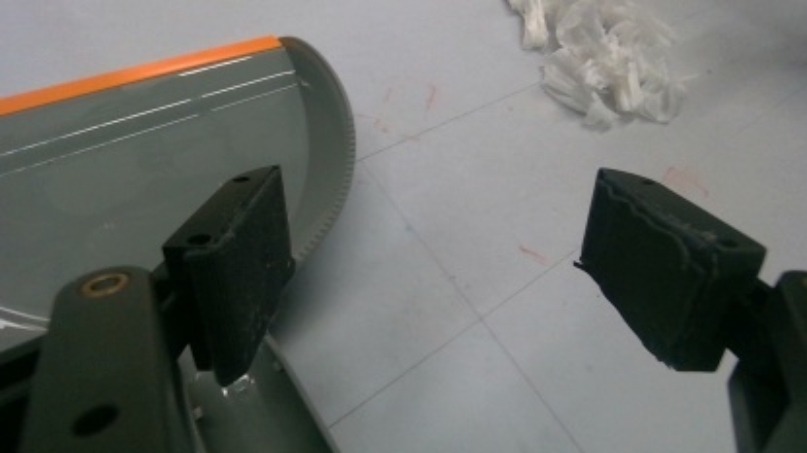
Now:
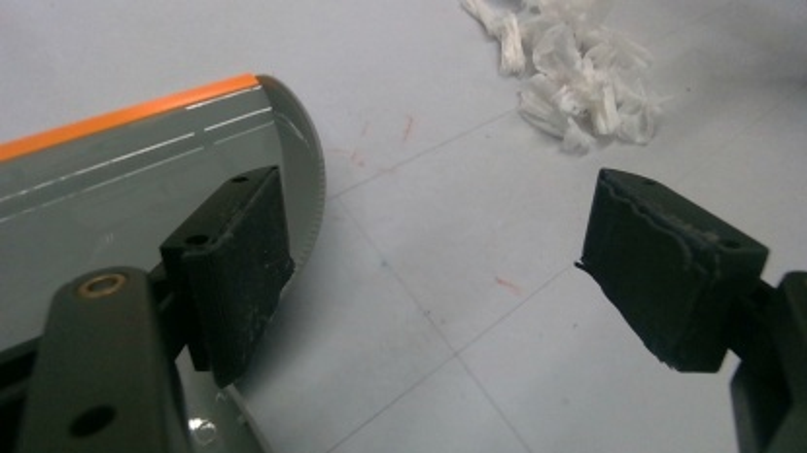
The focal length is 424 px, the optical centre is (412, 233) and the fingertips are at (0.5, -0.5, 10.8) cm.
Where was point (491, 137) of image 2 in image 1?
[513, 109]
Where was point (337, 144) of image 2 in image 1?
[360, 110]
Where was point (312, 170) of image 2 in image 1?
[340, 134]
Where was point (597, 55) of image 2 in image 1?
[622, 31]
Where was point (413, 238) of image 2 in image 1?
[437, 204]
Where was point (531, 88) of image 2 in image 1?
[555, 63]
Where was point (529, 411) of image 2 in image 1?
[553, 376]
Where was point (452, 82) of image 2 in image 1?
[474, 54]
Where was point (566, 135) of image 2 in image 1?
[589, 110]
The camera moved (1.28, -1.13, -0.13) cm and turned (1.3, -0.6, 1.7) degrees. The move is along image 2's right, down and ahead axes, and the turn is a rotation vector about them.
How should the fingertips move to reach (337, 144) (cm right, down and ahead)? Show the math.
Same point in image 1: (360, 110)
Lens distortion: small
Corrected for the turn = (360, 110) rotated by (-1.3, 0.6, -1.7) degrees = (361, 122)
Shift in x = 361 - 337 = 24 px
Pixels from centre = 361 - 412 = -51 px
Depth = (focal length · move right - pixels from centre · move ahead) / shift = (424 · 1.28 - (-51) · (-0.13)) / 24 = (542.72 - 6.63) / 24 = 536.09 / 24 = 22.3 cm
Right of the camera = (x - centre x) · depth / focal length = (337 - 412) · 22.3 / 424 = -3.9 cm
Down from the camera = (y - centre y) · depth / focal length = (144 - 233) · 22.3 / 424 = -4.7 cm
Offset = (right, down, depth) - fingertips = (-3.9, -4.7, 22.3) - (0.5, -0.5, 10.8) = (-4.4, -4.2, 11.5) cm
Between the fingers? no
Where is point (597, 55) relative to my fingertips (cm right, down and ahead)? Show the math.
Same point in image 1: (622, 31)
Lens distortion: small
Corrected for the turn = (622, 31) rotated by (-1.3, 0.6, -1.7) degrees = (619, 36)
Shift in x = 619 - 597 = 22 px
Pixels from centre = 619 - 412 = 207 px
Depth = (focal length · move right - pixels from centre · move ahead) / shift = (424 · 1.28 - 207 · (-0.13)) / 22 = (542.72 - (-26.91)) / 22 = 569.63 / 22 = 25.9 cm
Right of the camera ≈ 11.4 cm
Down from the camera ≈ -11.0 cm
Offset = (right, down, depth) - fingertips = (11.4, -11.0, 25.9) - (0.5, -0.5, 10.8) = (10.9, -10.5, 15.1) cm
Between the fingers? no
